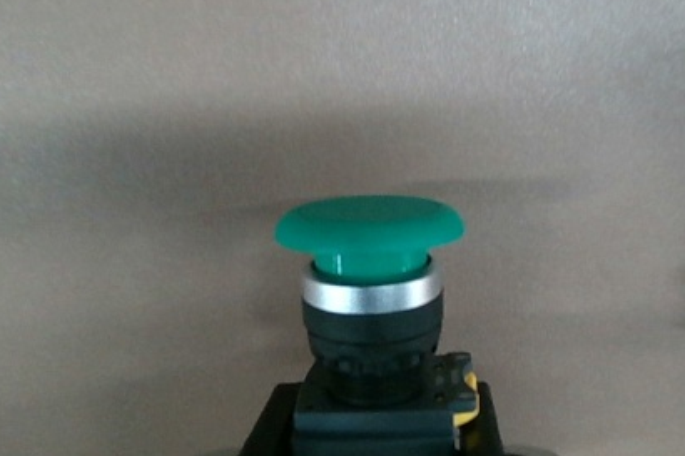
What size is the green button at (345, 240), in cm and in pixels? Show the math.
Physical size ≈ 3.6 cm
Edge pixels: (276, 240), (455, 240)
Apparent size = 455 - 276 = 179 px
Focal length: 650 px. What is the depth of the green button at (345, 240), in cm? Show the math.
Depth = focal length * physical size / apparent size = 650 * 3.6 / 179 = 13.1 cm
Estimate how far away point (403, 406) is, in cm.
13.0
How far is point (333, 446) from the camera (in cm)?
12.7
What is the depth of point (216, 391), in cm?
17.4
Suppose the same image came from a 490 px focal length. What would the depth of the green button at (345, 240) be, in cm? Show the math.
Depth = focal length * physical size / apparent size = 490 * 3.6 / 179 = 9.9 cm
